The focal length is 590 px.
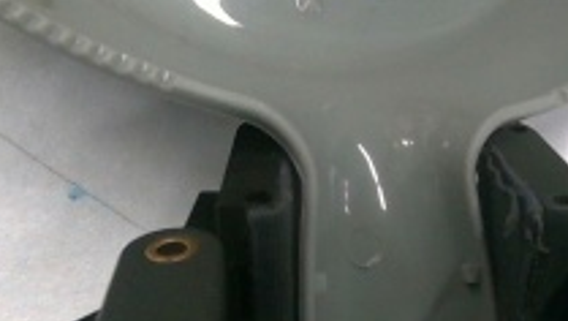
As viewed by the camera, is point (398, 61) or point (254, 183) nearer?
point (254, 183)

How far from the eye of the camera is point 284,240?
0.249 feet

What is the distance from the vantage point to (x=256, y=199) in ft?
0.256

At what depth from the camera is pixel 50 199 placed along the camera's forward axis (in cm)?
10.7

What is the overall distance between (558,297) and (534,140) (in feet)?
0.085

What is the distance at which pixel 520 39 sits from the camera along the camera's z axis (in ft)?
0.366

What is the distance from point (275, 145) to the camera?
3.58 inches

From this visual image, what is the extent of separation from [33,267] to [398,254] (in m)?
0.062

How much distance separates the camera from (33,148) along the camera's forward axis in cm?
10.8

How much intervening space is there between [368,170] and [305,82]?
0.076ft

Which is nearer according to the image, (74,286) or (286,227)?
(286,227)

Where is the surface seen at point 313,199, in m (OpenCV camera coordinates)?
(0.005, 0.006, 0.087)

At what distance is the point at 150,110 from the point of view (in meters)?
0.113

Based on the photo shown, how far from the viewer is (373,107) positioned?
10.3 centimetres

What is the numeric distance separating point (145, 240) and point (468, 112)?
0.056 m

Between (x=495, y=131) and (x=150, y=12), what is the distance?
6.1cm

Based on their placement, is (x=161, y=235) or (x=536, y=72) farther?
(x=536, y=72)

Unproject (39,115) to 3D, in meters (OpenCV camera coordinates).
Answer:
(-0.043, -0.008, 0.109)

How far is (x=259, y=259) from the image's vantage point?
0.246 ft

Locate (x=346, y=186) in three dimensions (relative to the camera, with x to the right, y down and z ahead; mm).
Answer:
(10, 4, 90)
